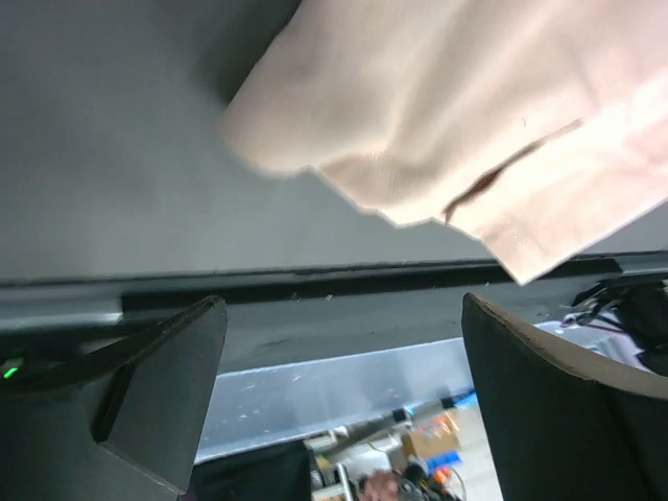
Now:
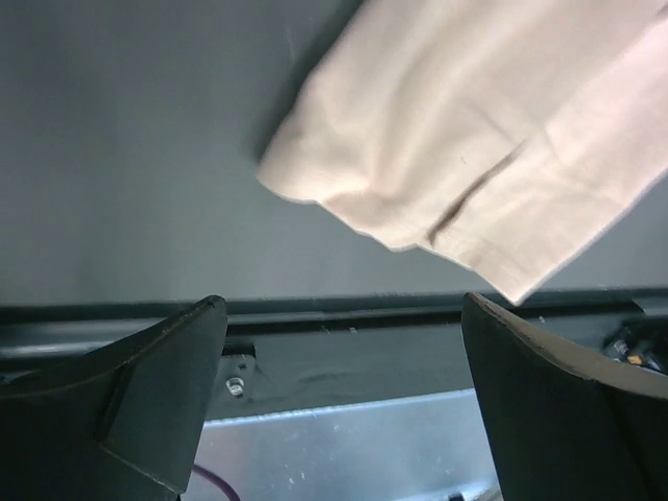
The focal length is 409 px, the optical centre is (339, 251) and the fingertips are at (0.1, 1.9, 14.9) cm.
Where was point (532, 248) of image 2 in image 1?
[560, 227]
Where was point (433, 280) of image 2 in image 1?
[429, 248]
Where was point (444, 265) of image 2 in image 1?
[447, 233]
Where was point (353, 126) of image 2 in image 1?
[383, 64]
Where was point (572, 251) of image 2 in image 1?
[602, 233]
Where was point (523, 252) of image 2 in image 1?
[548, 230]
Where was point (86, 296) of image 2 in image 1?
out of view
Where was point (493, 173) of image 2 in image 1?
[548, 140]
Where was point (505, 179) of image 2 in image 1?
[560, 146]
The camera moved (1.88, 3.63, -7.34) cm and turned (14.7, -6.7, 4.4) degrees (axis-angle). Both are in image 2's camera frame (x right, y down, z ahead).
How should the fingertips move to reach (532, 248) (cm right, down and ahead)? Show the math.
Match in image 1: (560, 227)
Lens distortion: small
With the camera's turn undone = (560, 227) rotated by (-14.7, 6.7, -4.4) degrees = (631, 315)
Shift in x = 631 - 532 = 99 px
Pixels from centre = 631 - 339 = 292 px
Depth = (focal length * move right - pixels from centre * move ahead) / shift = (409 * 1.88 - 292 * (-7.34)) / 99 = (768.92 - (-2143.28)) / 99 = 2912.2 / 99 = 29.4 cm
Right of the camera = (x - centre x) * depth / focal length = (532 - 339) * 29.4 / 409 = 13.9 cm
Down from the camera = (y - centre y) * depth / focal length = (248 - 251) * 29.4 / 409 = -0.2 cm
From the fingertips = (right, down, depth) - fingertips = (13.9, -0.2, 29.4) - (0.1, 1.9, 14.9) = (13.8, -2.1, 14.5) cm
Between the fingers? no
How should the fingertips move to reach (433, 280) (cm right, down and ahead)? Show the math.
Match in image 1: (429, 248)
Lens distortion: small
With the camera's turn undone = (429, 248) rotated by (-14.7, 6.7, -4.4) degrees = (488, 347)
Shift in y = 347 - 280 = 67 px
Pixels from centre = 347 - 251 = 96 px
Depth = (focal length * move down - pixels from centre * move ahead) / shift = (409 * 3.63 - 96 * (-7.34)) / 67 = (1484.67 - (-704.64)) / 67 = 2189.31 / 67 = 32.7 cm
Right of the camera = (x - centre x) * depth / focal length = (433 - 339) * 32.7 / 409 = 7.5 cm
Down from the camera = (y - centre y) * depth / focal length = (280 - 251) * 32.7 / 409 = 2.3 cm
From the fingertips = (right, down, depth) - fingertips = (7.5, 2.3, 32.7) - (0.1, 1.9, 14.9) = (7.4, 0.4, 17.8) cm
Between the fingers? no
